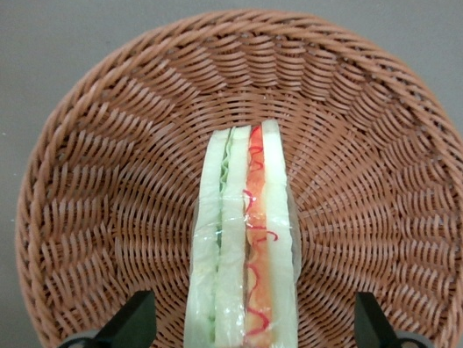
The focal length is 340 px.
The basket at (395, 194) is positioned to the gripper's right.
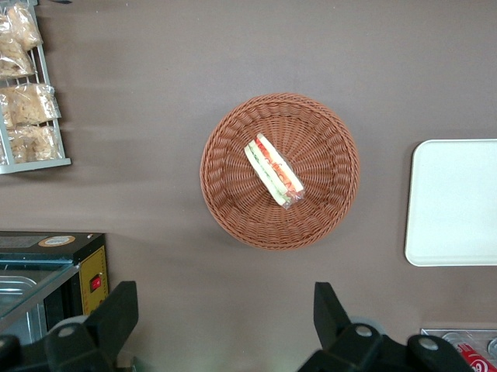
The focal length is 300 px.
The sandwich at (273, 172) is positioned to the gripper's right.
